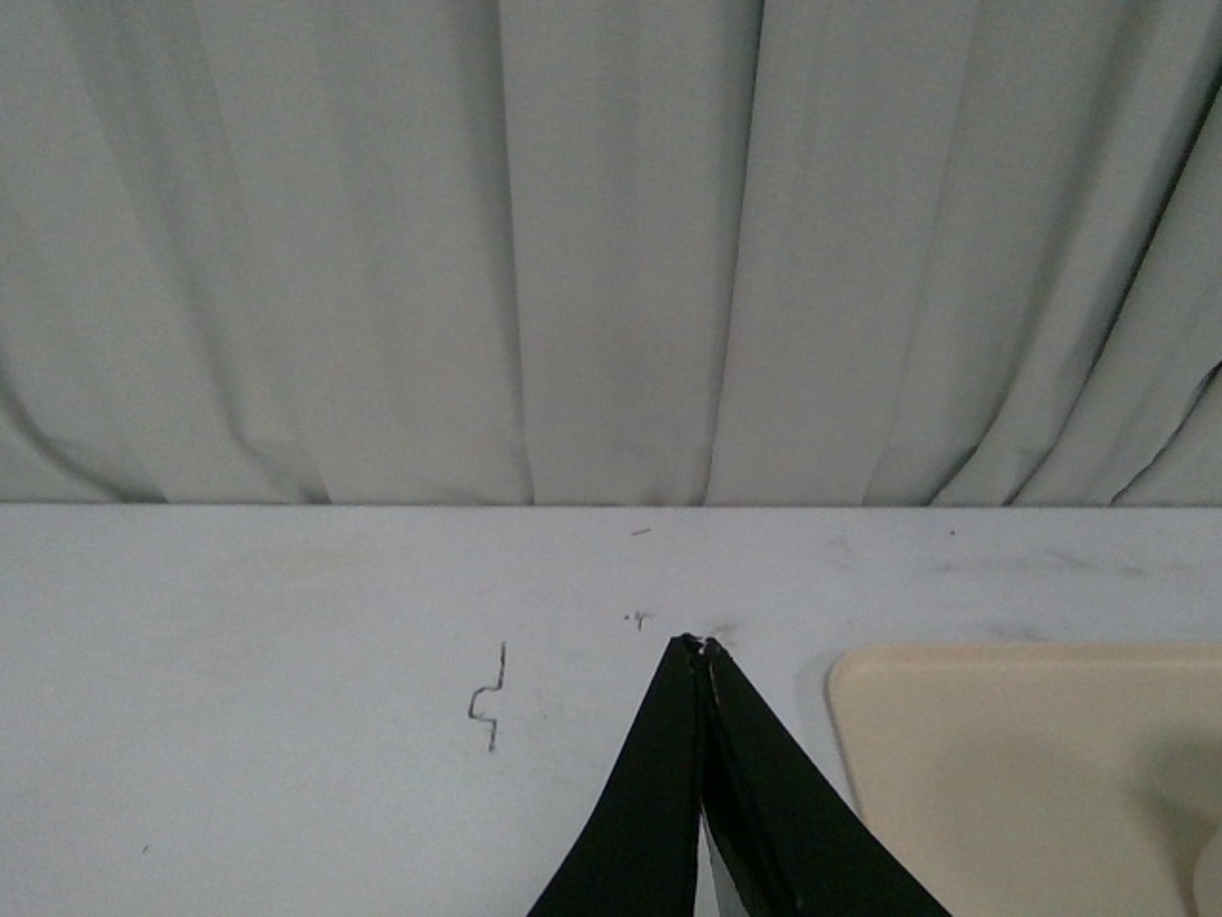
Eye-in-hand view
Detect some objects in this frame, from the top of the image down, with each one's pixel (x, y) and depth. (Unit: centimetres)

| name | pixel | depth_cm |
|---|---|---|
| light gray curtain | [350, 251] | 39.9 |
| beige plastic tray | [1068, 780] | 34.9 |

